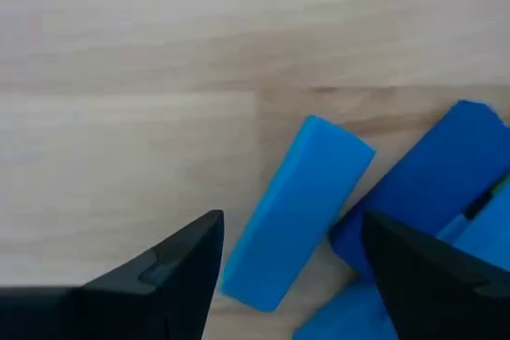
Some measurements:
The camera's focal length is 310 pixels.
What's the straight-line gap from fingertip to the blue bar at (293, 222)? 4mm
